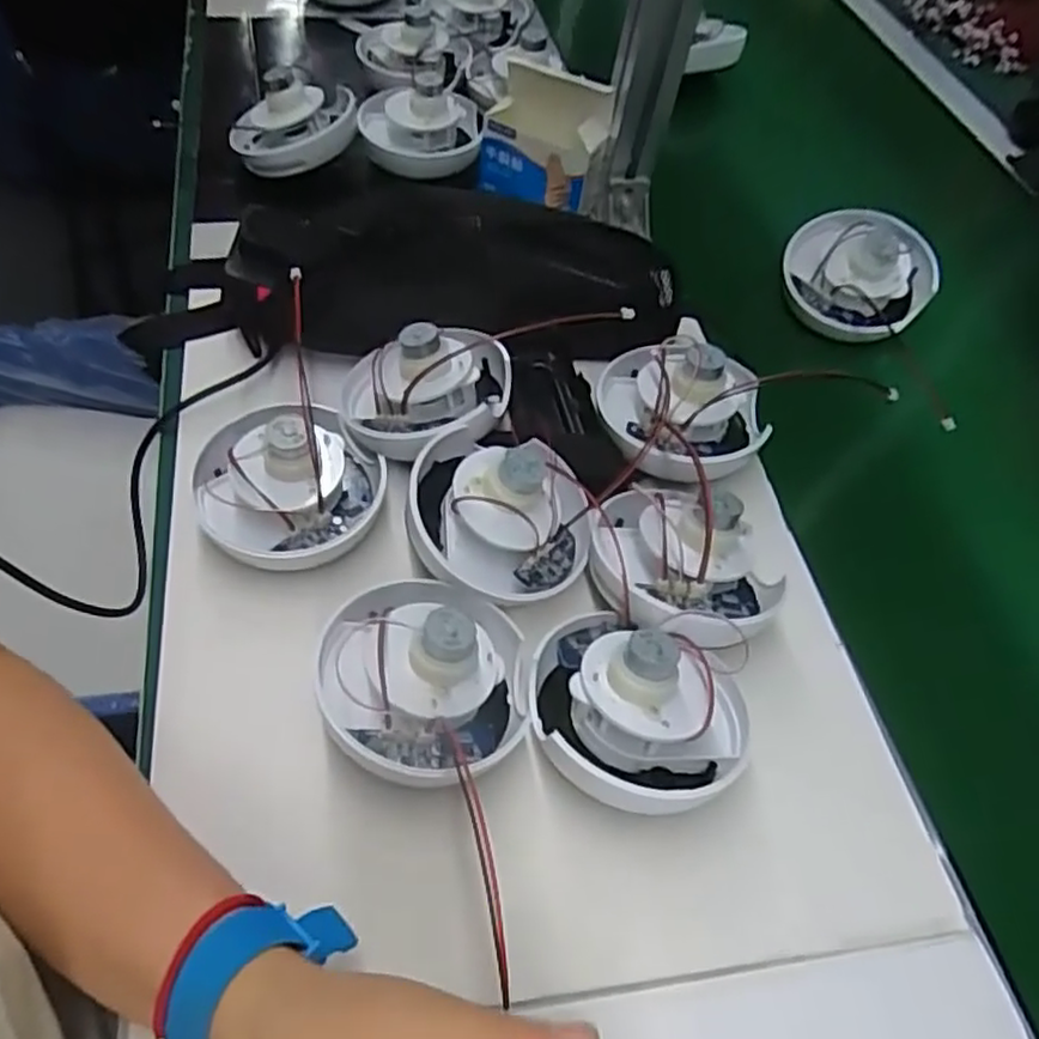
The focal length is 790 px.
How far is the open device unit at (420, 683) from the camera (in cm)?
38.2
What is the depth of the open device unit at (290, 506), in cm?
45.2
